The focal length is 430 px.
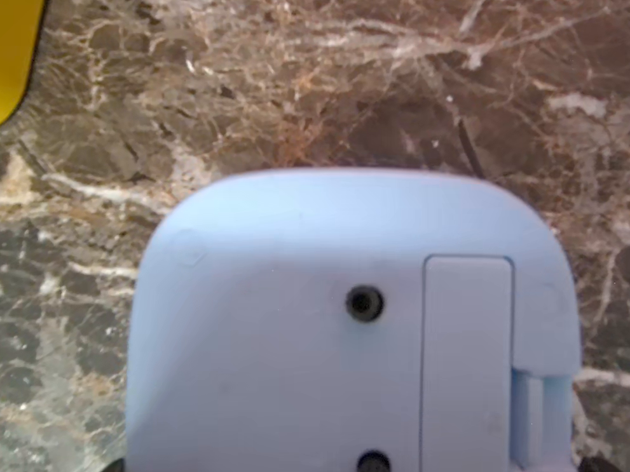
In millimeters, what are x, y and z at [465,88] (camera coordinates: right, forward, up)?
(43, 117, 39)

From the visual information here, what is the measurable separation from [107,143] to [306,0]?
0.07m

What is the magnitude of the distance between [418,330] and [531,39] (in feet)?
0.29

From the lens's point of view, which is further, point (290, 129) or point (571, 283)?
point (290, 129)

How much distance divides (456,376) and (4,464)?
135 millimetres

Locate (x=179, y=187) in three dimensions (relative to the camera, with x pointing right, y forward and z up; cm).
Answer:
(-3.8, 12.8, 1.3)

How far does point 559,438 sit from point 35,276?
0.14 m

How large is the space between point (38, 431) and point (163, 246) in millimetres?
89

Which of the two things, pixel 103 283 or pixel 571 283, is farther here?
pixel 103 283

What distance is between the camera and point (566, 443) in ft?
0.25

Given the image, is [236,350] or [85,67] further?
[85,67]

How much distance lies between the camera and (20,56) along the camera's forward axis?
0.13 m

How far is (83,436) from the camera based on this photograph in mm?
130

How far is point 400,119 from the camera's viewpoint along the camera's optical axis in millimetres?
119

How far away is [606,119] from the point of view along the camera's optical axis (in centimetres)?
11.2

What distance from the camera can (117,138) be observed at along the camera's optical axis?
0.428 feet

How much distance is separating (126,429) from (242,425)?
0.02m

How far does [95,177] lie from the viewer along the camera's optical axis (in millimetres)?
131

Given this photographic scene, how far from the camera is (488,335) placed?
0.07 metres

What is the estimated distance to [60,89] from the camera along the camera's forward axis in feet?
0.44

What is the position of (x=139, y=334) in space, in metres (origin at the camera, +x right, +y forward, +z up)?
(-0.032, 0.083, -0.017)
